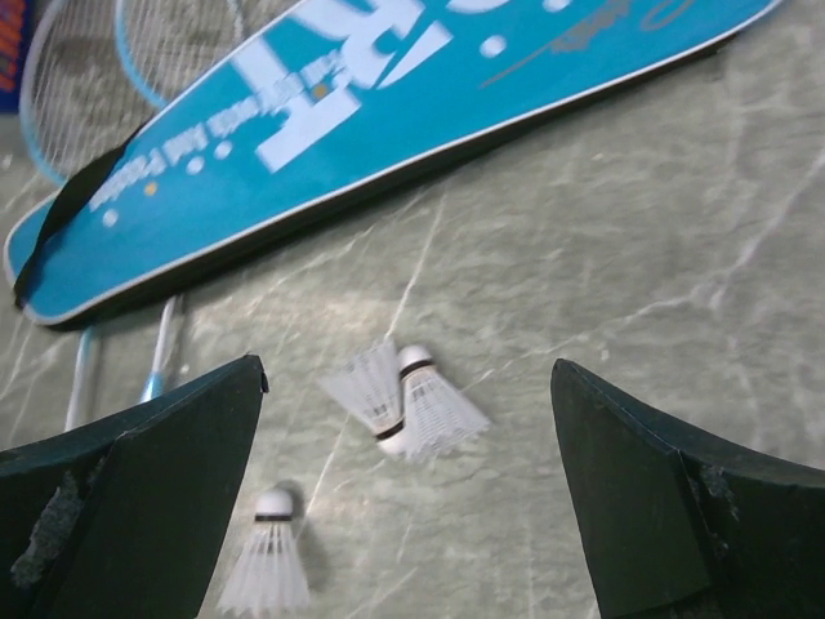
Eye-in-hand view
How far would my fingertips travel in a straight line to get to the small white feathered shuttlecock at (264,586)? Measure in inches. Approximately 10.6 inches.
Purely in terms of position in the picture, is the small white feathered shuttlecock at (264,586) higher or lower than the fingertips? Lower.
